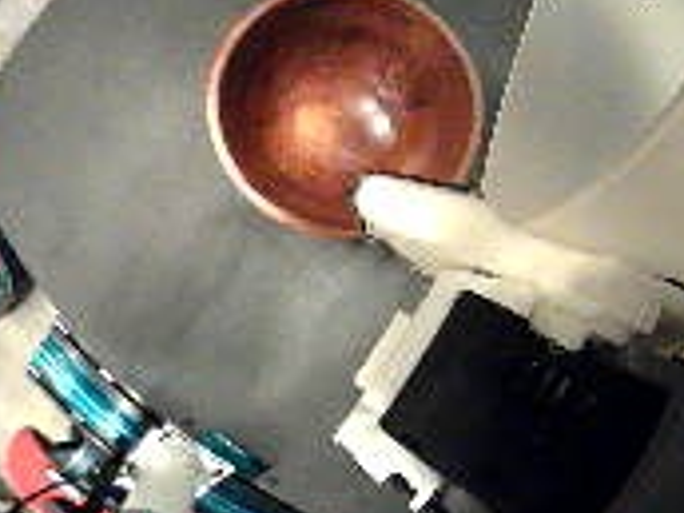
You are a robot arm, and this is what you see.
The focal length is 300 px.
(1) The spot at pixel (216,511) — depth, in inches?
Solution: 19.1 inches
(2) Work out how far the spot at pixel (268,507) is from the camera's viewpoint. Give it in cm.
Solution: 50.1 centimeters
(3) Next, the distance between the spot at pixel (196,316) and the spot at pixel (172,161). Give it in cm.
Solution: 15.6 centimeters
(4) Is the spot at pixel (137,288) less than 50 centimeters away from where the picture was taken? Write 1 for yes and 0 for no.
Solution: 1
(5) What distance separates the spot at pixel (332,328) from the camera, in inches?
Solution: 11.9 inches
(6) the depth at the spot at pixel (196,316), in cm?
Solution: 28.8 centimeters
